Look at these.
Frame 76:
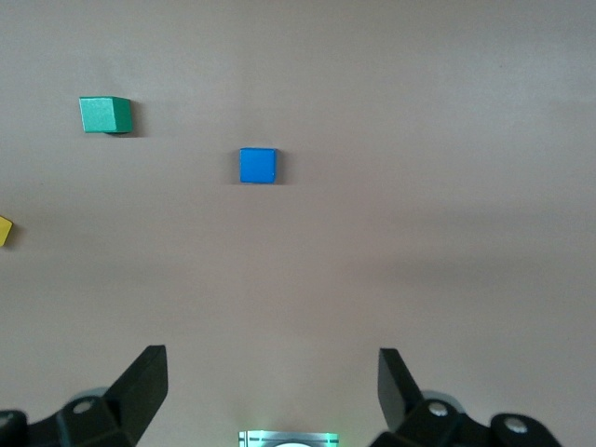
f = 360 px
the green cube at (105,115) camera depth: 50.8 cm
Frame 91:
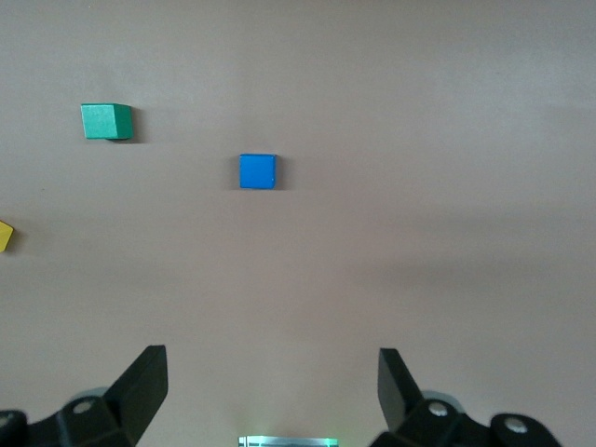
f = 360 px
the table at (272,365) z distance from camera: 66.0 cm
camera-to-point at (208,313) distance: 63.7 cm
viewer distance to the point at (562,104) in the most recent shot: 54.5 cm
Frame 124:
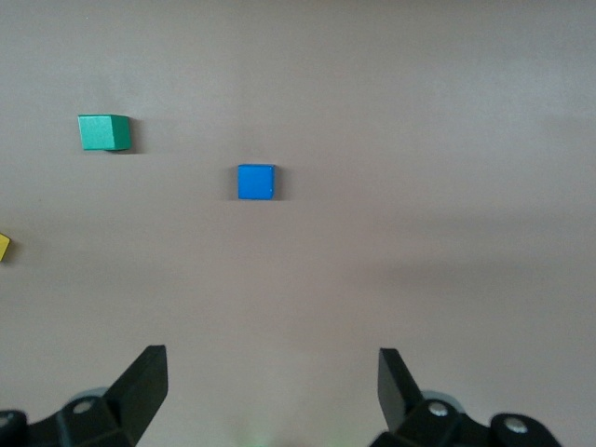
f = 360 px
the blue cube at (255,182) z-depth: 53.4 cm
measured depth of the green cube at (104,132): 51.0 cm
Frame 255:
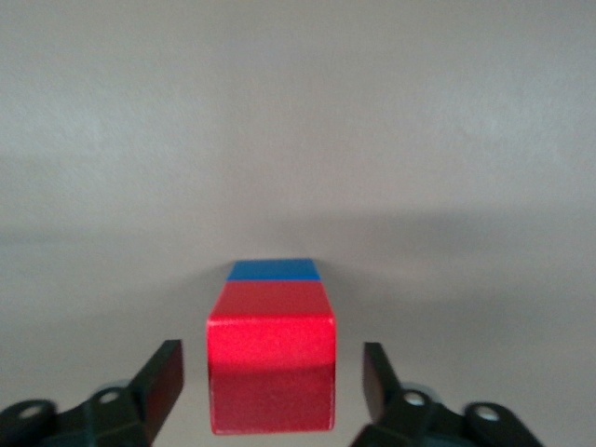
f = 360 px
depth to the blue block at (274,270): 20.2 cm
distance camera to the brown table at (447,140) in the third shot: 55.6 cm
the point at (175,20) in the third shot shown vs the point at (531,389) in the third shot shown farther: The point at (531,389) in the third shot shown
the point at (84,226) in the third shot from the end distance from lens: 60.4 cm
